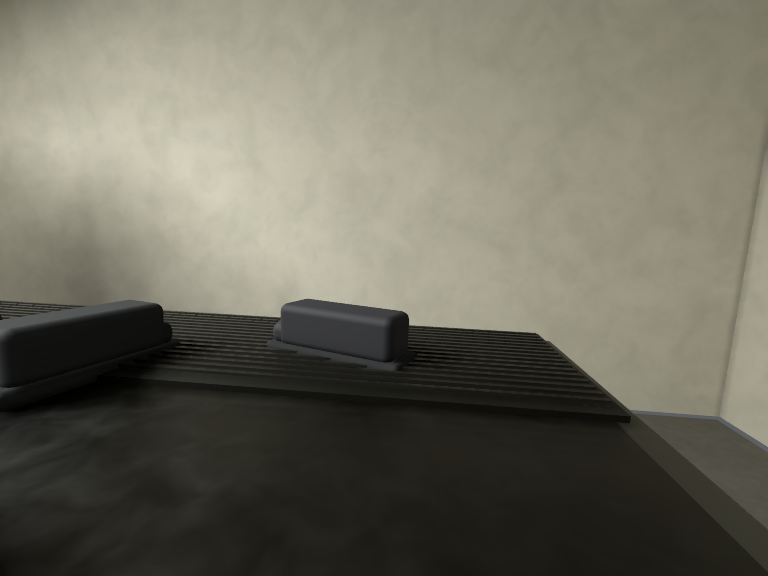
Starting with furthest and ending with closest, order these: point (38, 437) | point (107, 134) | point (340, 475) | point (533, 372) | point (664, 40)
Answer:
point (107, 134) > point (664, 40) > point (533, 372) > point (38, 437) > point (340, 475)

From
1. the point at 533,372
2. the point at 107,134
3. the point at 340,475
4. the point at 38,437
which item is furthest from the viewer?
the point at 107,134

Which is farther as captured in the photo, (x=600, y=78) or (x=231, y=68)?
(x=231, y=68)

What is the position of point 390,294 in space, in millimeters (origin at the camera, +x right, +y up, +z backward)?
(42, -42, -2578)

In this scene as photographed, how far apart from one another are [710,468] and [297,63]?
3.13 m

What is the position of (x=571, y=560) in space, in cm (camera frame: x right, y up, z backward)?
(13.4, -19.4, -28.2)

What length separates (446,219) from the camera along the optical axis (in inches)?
97.50

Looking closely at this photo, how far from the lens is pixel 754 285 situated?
227.8 cm

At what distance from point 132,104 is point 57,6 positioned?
0.76 m

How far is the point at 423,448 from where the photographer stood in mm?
420

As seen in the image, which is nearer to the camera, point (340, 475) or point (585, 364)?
point (340, 475)

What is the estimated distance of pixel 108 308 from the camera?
59.3 cm

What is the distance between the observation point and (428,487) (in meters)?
0.36

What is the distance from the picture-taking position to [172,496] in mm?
331

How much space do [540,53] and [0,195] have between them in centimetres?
366.4

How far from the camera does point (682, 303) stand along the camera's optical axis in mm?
2413

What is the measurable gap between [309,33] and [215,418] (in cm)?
258.4

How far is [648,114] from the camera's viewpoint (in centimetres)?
228.4

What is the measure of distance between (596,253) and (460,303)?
2.868ft

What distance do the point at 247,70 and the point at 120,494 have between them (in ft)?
8.85

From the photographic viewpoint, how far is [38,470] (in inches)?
14.11

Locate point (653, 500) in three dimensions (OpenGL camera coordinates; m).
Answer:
(0.239, -0.188, -0.351)

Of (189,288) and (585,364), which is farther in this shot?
(189,288)
